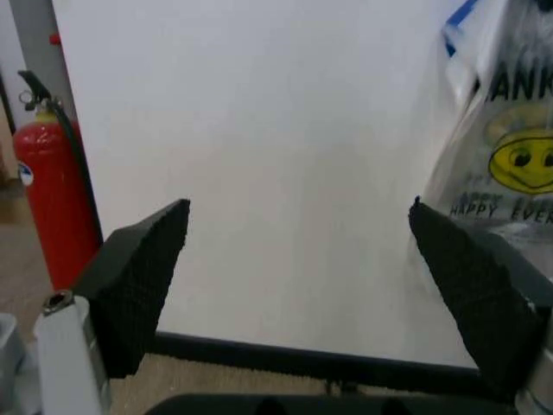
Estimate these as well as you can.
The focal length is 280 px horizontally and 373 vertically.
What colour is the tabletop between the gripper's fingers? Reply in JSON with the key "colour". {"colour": "white"}
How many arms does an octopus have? An octopus has eight arms.
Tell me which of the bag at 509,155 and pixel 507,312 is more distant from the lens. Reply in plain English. It's the bag at 509,155.
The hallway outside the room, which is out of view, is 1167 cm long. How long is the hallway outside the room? 1167 cm
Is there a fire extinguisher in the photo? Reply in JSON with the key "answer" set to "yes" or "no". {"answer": "yes"}
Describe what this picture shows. Two black gripper fingers reach over a mostly bare white surface, with a plastic bag printed with a yellow smiley face on the right and a red fire extinguisher on the left.
